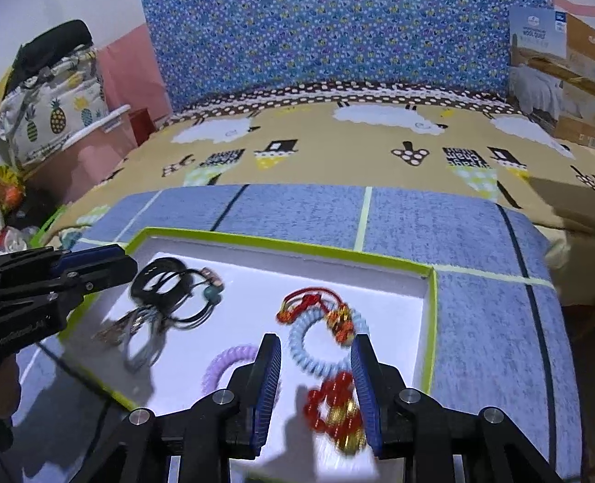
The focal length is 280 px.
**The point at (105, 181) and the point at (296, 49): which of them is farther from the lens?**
The point at (296, 49) is further away.

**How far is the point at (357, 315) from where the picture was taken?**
About 0.180m.

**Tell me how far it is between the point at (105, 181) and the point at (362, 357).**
They're about 0.913m apart.

